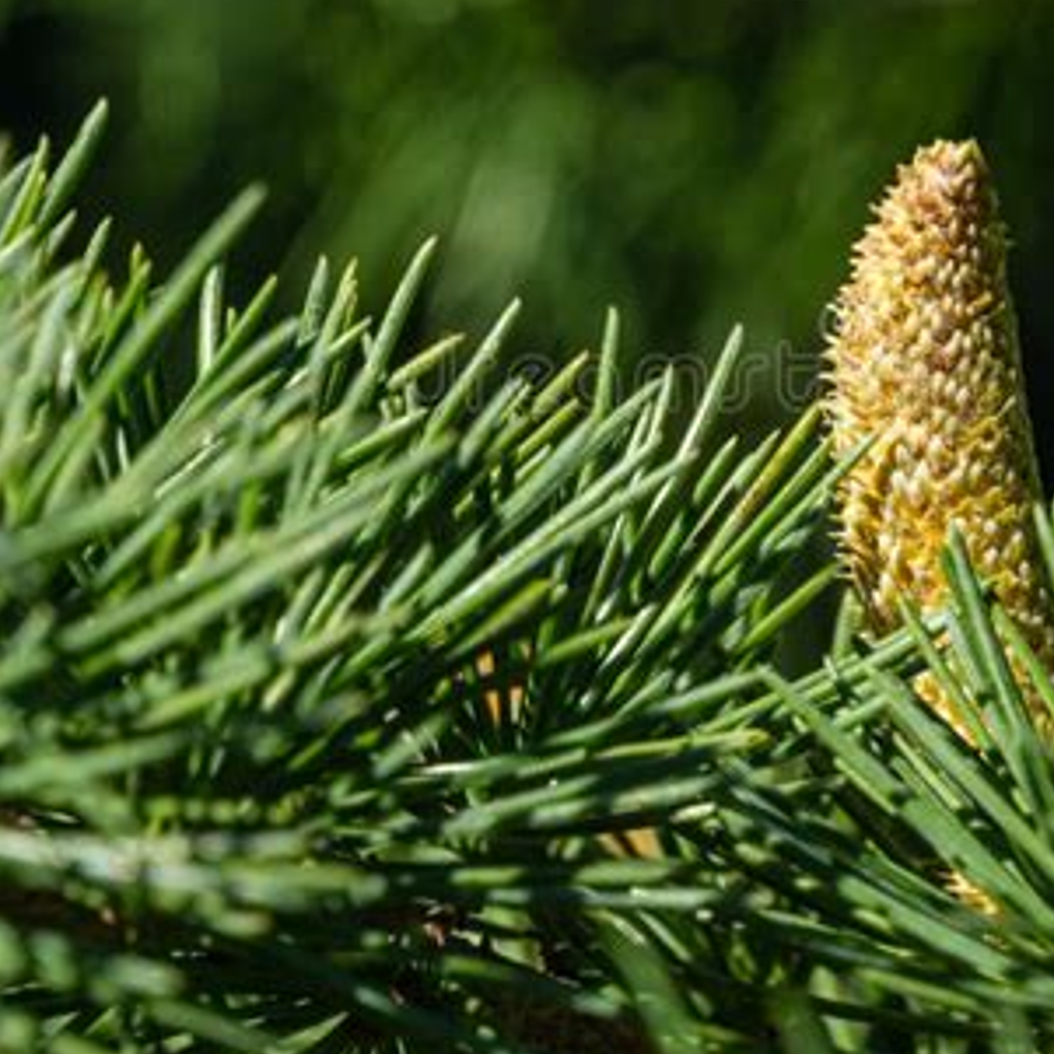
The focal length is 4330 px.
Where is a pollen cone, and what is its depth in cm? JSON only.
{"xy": [936, 400], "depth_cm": 31.3}
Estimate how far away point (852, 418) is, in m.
0.317
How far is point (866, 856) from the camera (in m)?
0.289
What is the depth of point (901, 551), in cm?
31.7
